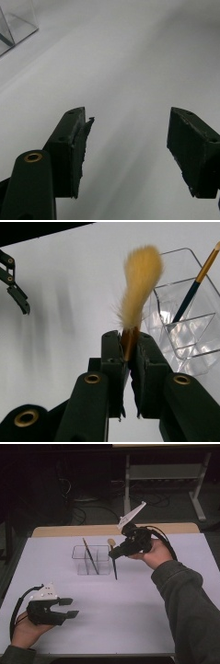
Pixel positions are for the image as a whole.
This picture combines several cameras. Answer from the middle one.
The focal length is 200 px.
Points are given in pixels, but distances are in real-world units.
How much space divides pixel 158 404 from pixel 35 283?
0.37 metres

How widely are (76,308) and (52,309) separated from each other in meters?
0.04

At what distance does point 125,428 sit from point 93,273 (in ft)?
0.88

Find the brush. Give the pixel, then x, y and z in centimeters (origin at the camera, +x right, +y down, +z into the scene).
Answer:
(138, 286), at (1.1, -1.8, 8.2)

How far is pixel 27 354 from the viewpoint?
1.032 ft

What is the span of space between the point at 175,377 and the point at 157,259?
48mm

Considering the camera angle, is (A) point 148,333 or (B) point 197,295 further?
(A) point 148,333

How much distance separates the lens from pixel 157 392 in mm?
76

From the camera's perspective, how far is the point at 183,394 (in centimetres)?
6.2

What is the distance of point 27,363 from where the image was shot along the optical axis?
1.009ft

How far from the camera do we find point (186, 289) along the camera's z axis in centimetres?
24.2

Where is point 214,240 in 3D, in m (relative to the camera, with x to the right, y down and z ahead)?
(0.201, -0.175, 0.384)

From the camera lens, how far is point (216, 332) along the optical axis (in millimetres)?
227

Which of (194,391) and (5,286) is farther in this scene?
(5,286)

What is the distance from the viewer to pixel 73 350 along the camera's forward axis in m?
0.31

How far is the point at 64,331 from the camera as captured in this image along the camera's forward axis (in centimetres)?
32.6

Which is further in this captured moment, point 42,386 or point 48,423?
point 42,386

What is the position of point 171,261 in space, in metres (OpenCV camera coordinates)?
(0.077, -0.088, 0.250)
